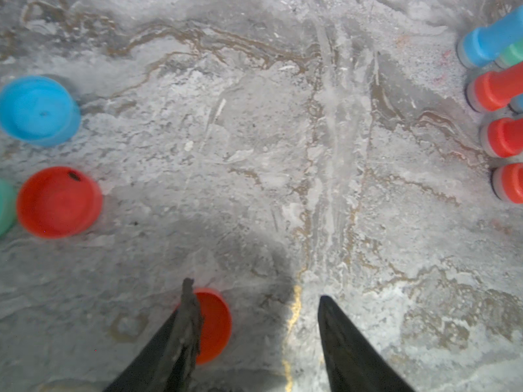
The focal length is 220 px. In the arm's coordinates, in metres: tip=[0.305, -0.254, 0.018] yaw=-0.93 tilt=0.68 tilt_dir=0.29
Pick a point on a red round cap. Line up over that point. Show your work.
Red round cap: pixel (59, 196)
Spot straight below the gripper: (254, 302)
Gap right in the image ≈ -0.082 m
Gap up in the image ≈ 0.045 m
Image right, in the arm's axes = (cos(yaw), sin(yaw)) = (cos(-0.93), sin(-0.93)) = (0.598, -0.802)
Image up, in the arm's axes = (-sin(yaw), cos(yaw)) = (0.802, 0.598)
Move = gap right * image right + gap up * image up = -0.082 * (0.598, -0.802) + 0.045 * (0.802, 0.598) = (-0.013, 0.093) m
Goal = tip + move = (0.305, -0.254) + (-0.013, 0.093) = (0.292, -0.161) m
Distance to move = sqrt((-0.013)^2 + 0.093^2) = 0.094 m
Already lined up (within 0.02 m)? 0.094 >= 0.02, so no
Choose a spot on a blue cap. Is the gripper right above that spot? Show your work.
Blue cap: pixel (36, 108)
Spot straight below the gripper: (254, 302)
Gap right in the image ≈ -0.094 m
Gap up in the image ≈ 0.079 m
Image right, in the arm's axes = (cos(yaw), sin(yaw)) = (cos(-0.93), sin(-0.93)) = (0.598, -0.802)
Image up, in the arm's axes = (-sin(yaw), cos(yaw)) = (0.802, 0.598)
Move = gap right * image right + gap up * image up = -0.094 * (0.598, -0.802) + 0.079 * (0.802, 0.598) = (0.007, 0.123) m
Goal = tip + move = (0.305, -0.254) + (0.007, 0.123) = (0.312, -0.131) m
Distance to move = sqrt(0.007^2 + 0.123^2) = 0.123 m
Lined up (within 0.02 m)? 0.123 >= 0.02, so no
